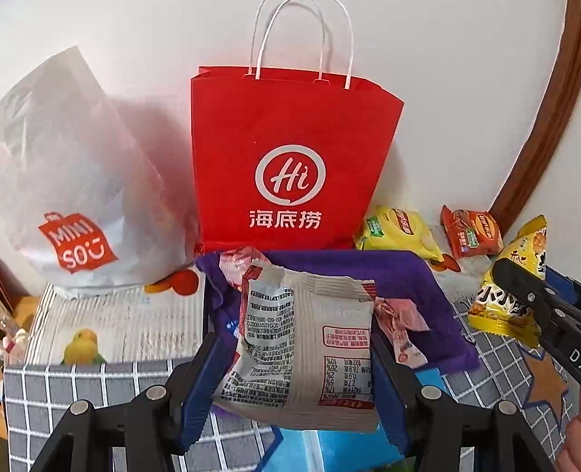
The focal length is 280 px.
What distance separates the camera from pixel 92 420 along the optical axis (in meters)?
0.051

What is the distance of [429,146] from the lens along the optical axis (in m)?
0.446

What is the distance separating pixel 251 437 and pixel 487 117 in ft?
2.108

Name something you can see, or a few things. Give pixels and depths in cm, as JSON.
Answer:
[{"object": "grey checked cloth", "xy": [73, 384], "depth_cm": 21.1}, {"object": "red paper bag", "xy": [293, 166], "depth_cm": 31.6}, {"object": "silver-grey snack packet", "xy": [304, 346], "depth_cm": 9.6}, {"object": "white plastic bag", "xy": [72, 188], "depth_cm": 21.0}, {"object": "purple cloth", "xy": [415, 288], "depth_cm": 40.0}]

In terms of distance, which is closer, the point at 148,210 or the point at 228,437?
the point at 228,437

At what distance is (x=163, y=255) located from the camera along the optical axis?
34.2 cm

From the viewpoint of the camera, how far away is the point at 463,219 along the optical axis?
519 mm

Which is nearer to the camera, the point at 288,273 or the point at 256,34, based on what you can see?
the point at 288,273

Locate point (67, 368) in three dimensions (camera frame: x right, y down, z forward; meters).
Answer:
(-0.266, 0.146, 0.220)

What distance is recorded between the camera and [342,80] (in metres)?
0.336

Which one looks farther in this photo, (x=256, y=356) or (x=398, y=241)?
(x=398, y=241)

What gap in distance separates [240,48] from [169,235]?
26.2 cm

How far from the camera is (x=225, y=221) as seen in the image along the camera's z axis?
0.354 m

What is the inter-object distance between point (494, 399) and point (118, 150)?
1.862 feet

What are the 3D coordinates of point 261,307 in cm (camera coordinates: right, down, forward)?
(-1.2, 2.9, 10.9)

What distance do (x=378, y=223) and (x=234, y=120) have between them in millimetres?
300

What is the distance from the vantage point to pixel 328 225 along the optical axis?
1.254ft

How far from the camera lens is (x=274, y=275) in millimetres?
119
